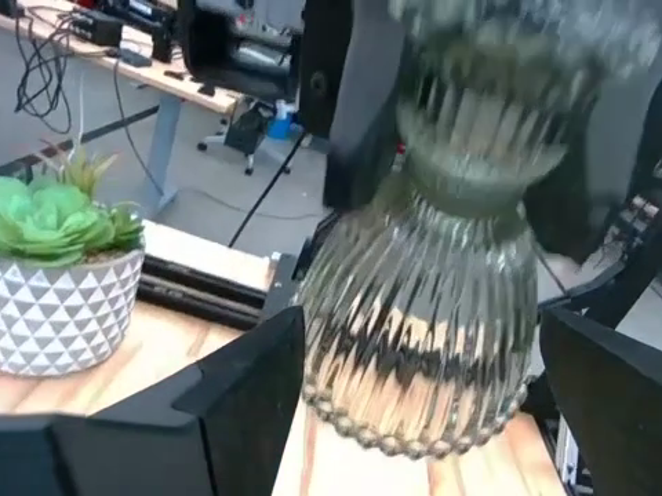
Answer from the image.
Direction in the image for moving the plant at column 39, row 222 to the white patterned pot at column 47, row 314? Answer up or down.
Down
Left or right: which lateral move takes the gripper away from the white patterned pot at column 47, row 314?
Right
Is the gripper to the left or right of the plant in the image?
Right
